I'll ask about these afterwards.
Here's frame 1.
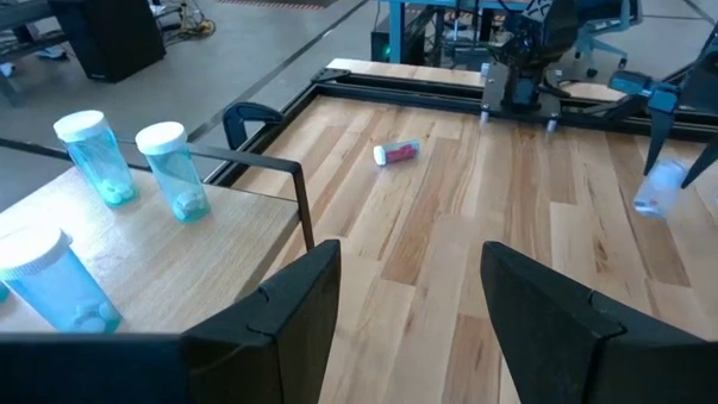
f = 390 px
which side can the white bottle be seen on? Right.
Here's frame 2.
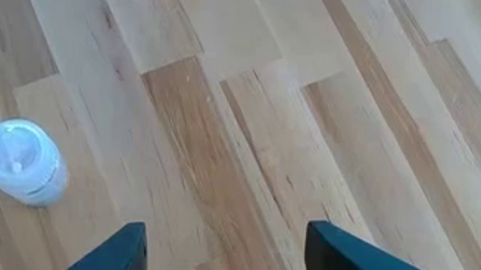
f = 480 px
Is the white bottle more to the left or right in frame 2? Left.
